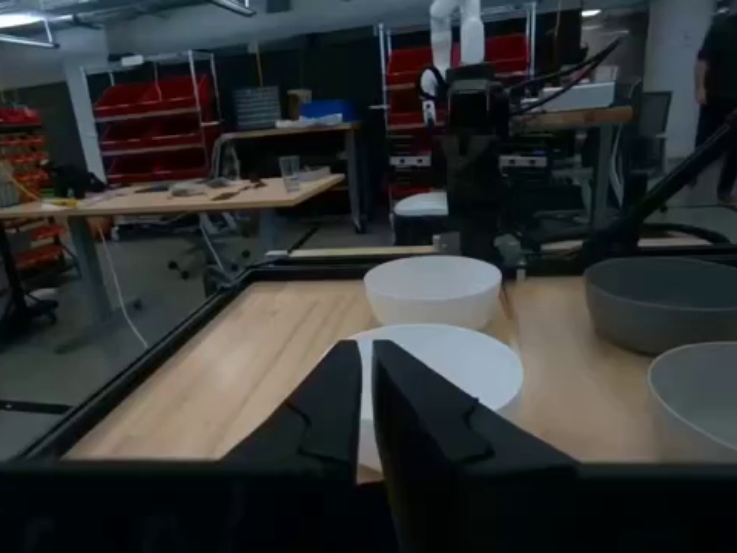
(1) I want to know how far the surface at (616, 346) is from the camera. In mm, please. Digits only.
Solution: 521
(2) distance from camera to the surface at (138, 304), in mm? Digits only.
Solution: 3207
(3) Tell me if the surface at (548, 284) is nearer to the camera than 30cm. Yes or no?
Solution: no
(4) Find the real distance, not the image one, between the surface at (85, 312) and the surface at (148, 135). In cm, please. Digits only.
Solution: 232.2
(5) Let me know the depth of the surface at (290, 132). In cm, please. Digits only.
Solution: 426.1
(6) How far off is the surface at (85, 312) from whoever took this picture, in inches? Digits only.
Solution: 123.7
